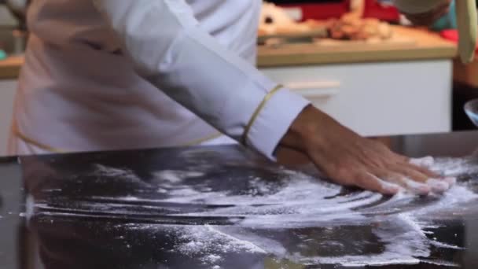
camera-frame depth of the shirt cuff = 1.91 metres
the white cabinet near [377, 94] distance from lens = 3.31 metres
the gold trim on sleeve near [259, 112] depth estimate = 1.91 metres
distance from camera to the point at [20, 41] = 3.38 metres
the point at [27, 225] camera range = 1.78 metres
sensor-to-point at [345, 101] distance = 3.30 metres
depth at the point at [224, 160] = 2.11 metres
